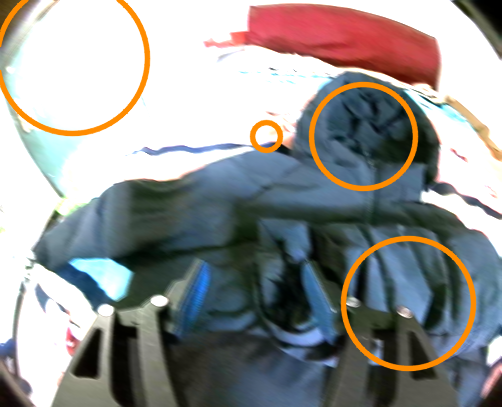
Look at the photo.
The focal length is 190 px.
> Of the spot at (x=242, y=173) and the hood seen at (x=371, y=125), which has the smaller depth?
spot at (x=242, y=173)
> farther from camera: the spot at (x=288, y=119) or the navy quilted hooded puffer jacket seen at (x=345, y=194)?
spot at (x=288, y=119)
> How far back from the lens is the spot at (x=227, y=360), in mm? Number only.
122
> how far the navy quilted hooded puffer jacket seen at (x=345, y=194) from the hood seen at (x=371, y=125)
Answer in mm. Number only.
229
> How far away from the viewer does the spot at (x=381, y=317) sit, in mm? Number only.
62
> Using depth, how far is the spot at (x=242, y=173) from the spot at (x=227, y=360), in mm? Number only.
215
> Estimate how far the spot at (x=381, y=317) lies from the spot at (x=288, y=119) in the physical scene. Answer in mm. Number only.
502
